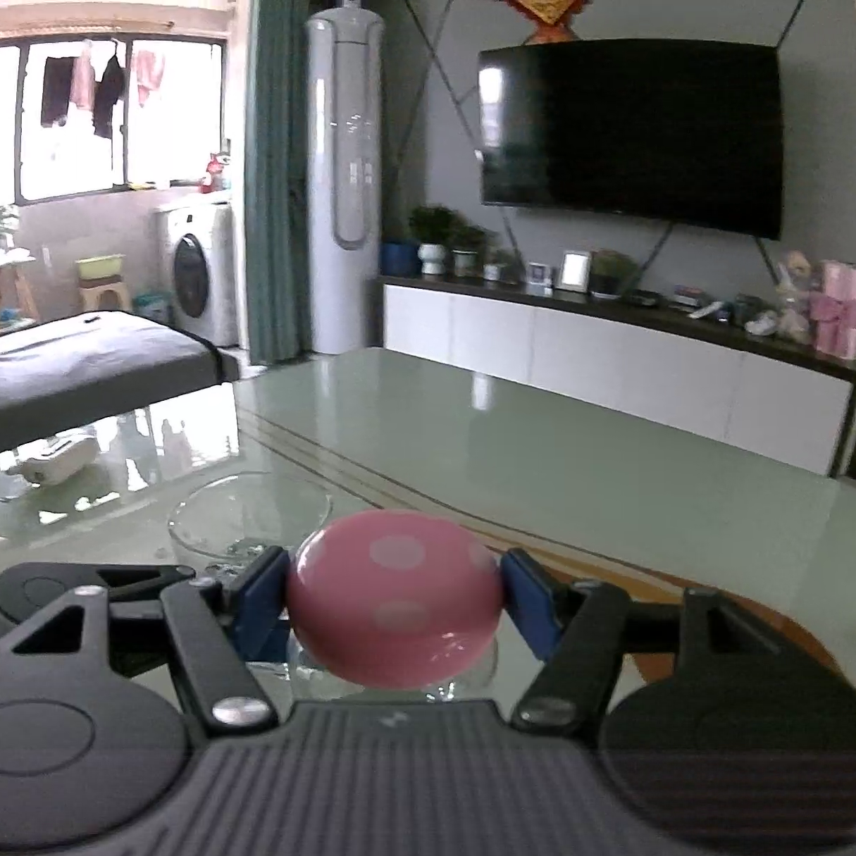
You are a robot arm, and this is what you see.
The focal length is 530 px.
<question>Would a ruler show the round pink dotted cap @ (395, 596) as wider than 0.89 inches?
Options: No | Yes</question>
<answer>Yes</answer>
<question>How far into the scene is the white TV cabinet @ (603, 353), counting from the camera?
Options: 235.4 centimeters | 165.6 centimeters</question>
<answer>165.6 centimeters</answer>
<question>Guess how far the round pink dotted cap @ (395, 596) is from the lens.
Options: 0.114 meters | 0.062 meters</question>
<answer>0.114 meters</answer>
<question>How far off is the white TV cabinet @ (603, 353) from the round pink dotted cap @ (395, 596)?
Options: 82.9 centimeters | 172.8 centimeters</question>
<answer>172.8 centimeters</answer>
